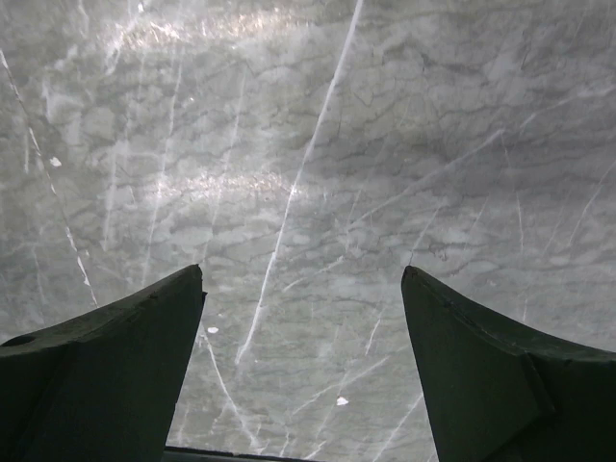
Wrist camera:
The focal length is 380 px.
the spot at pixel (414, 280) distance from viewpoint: 131mm
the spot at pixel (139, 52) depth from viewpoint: 188mm
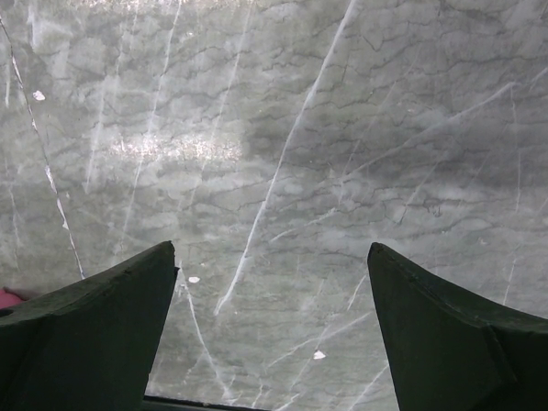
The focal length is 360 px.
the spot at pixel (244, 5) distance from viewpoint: 168mm
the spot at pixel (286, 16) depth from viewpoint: 167mm
